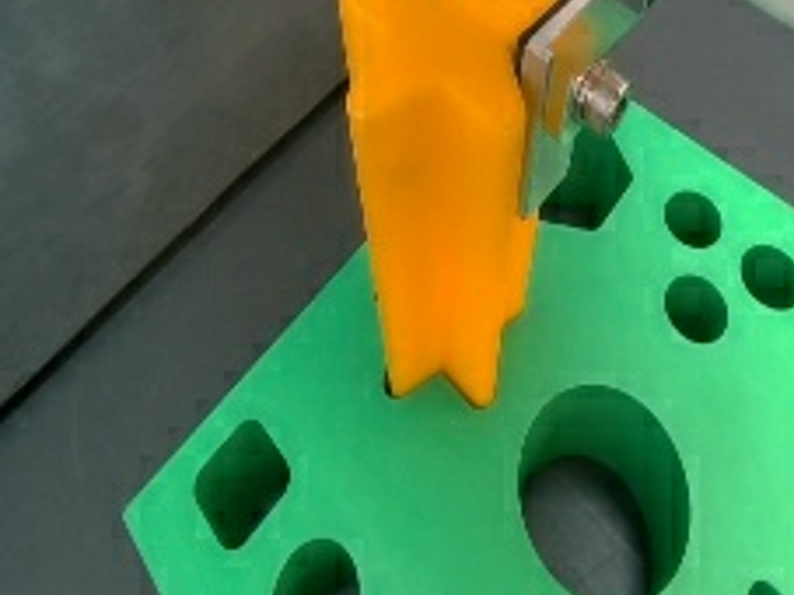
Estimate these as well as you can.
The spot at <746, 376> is 2.3 inches above the table.
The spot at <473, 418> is 2.3 inches above the table.
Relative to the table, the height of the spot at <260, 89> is 0.8 inches.
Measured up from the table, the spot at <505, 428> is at 2.3 inches.
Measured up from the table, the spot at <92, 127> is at 1.9 inches.
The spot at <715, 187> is 2.3 inches above the table.
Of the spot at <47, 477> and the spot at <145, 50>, the spot at <47, 477> is lower.
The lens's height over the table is 8.9 inches.
